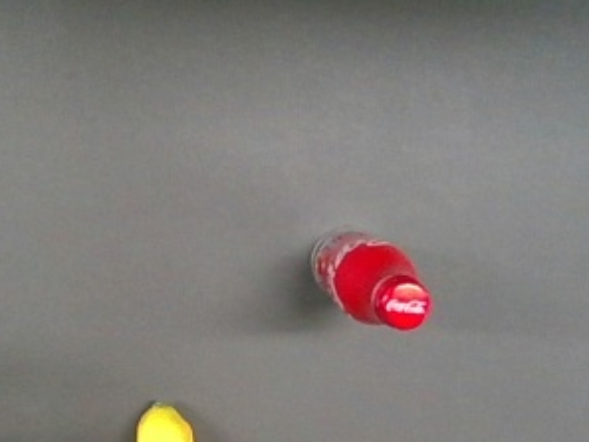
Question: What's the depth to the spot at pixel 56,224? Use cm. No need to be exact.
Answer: 57 centimetres

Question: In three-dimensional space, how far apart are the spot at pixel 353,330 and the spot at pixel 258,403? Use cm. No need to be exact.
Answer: 9 centimetres

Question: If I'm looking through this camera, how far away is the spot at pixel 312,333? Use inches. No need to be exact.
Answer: 24 inches

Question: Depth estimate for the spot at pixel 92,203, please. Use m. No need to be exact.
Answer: 0.58 metres

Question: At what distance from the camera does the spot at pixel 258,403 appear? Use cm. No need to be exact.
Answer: 60 centimetres

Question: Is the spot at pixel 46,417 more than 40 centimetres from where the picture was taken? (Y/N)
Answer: Y

